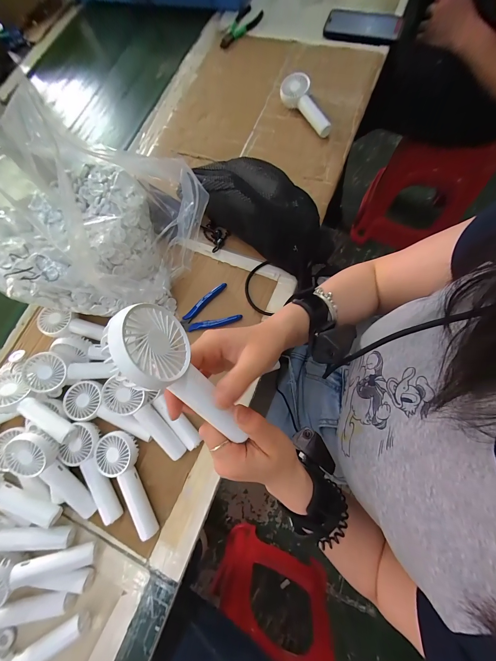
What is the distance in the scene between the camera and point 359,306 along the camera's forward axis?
0.329m

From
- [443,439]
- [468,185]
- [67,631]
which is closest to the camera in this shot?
[443,439]

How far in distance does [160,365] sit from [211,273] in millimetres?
301

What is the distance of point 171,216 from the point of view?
16.79 inches

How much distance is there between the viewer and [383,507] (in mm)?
214

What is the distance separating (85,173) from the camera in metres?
0.388

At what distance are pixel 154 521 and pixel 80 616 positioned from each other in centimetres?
14.1

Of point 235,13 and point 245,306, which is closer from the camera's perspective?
point 245,306

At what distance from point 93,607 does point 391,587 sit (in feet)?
1.231

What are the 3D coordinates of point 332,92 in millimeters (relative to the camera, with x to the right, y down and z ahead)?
(177, -495, 520)

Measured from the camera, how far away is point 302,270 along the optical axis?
0.411m

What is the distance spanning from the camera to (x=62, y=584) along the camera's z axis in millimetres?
323

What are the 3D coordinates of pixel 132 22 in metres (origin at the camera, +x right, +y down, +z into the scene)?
(-0.316, -0.842, 0.683)

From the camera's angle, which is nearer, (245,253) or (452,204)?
(245,253)

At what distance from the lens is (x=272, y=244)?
1.315ft

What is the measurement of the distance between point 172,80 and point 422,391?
0.772 m

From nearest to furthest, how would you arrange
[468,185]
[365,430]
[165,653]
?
1. [365,430]
2. [165,653]
3. [468,185]

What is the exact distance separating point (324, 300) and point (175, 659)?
59.6cm

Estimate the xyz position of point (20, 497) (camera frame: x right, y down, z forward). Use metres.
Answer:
(-0.302, 0.222, 0.332)

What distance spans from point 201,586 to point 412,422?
3.718 ft

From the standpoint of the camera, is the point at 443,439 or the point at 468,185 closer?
the point at 443,439

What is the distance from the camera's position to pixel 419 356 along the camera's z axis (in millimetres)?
223

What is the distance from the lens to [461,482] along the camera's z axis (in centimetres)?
17.3
